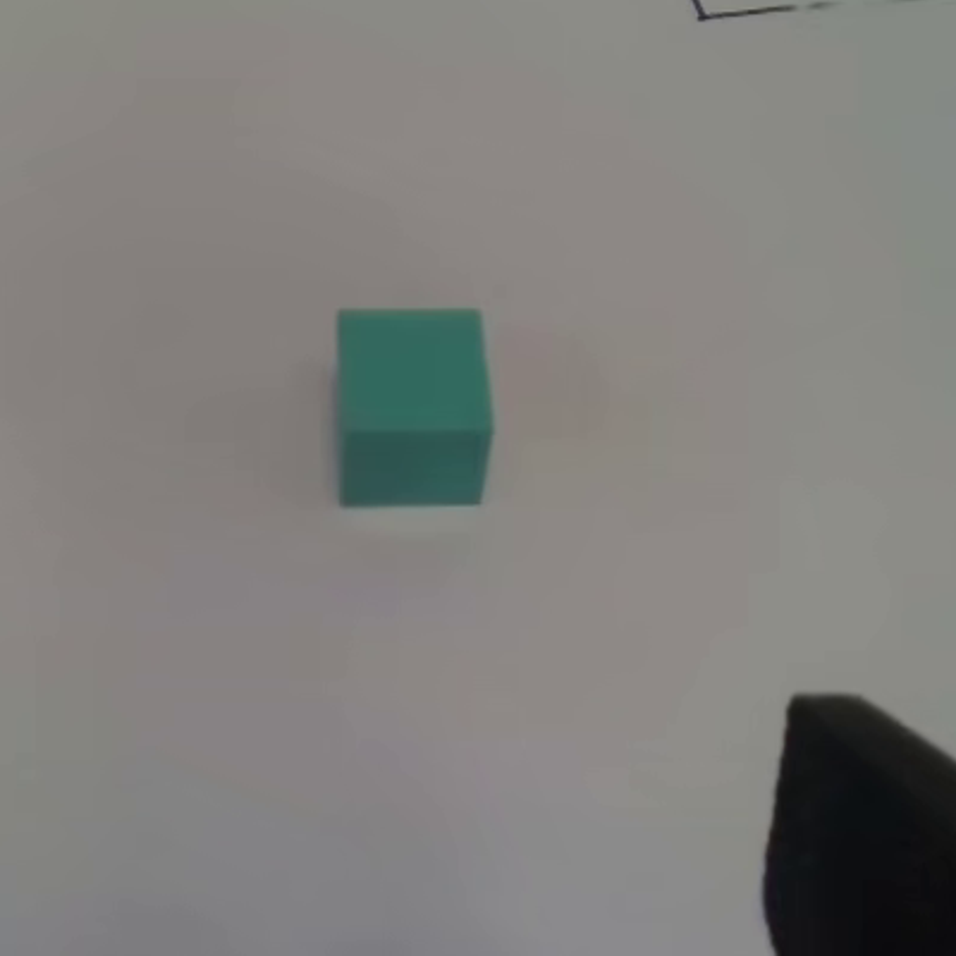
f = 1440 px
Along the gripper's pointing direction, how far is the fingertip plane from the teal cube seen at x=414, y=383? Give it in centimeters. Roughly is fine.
23
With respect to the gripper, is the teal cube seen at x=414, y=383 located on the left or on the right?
right
